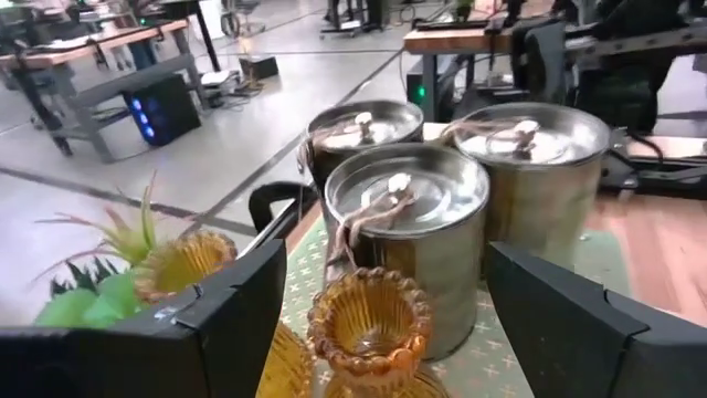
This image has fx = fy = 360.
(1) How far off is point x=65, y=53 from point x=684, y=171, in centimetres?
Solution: 338 centimetres.
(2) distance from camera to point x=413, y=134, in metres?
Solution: 0.21 metres.
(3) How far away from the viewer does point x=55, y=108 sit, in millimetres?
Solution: 2873 millimetres.
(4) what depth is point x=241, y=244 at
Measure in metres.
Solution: 1.88 metres.
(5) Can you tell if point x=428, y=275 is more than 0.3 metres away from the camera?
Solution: No.
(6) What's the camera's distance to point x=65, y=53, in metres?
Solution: 2.51 metres.
